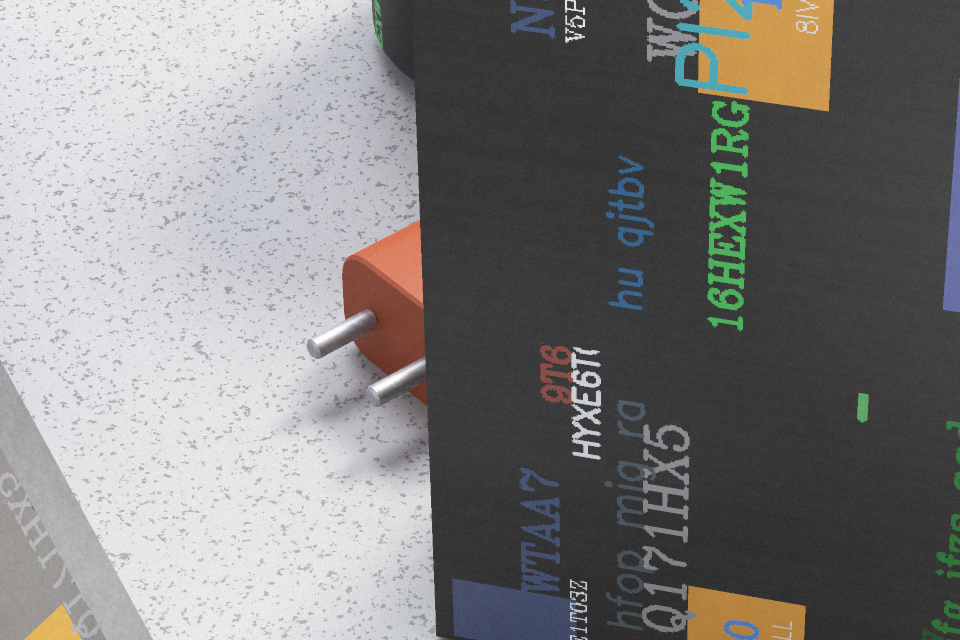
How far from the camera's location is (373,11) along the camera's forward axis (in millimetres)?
844

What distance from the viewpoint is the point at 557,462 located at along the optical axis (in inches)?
26.31

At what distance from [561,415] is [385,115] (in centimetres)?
18.4

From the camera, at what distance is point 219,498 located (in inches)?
28.98

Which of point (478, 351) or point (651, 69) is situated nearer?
point (651, 69)

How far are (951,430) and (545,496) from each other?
0.077 metres

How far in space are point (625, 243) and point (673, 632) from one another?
0.088m

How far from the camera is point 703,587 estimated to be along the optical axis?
67.8 cm

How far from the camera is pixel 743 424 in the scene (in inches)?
25.63

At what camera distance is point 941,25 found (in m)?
0.588

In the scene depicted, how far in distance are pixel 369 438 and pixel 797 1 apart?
7.33 inches

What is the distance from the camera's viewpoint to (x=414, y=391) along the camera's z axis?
0.756 meters

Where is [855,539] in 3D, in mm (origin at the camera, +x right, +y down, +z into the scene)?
(65, 38, 661)

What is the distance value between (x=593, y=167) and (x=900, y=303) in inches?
2.17

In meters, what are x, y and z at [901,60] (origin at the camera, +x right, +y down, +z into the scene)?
(0.066, -0.041, 0.595)

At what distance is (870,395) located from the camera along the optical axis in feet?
2.097

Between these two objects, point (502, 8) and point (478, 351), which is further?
point (478, 351)

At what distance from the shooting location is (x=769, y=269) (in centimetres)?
62.8

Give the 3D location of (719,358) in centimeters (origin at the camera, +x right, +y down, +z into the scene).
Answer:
(4.1, 0.7, 64.3)

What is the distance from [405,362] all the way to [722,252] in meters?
0.138
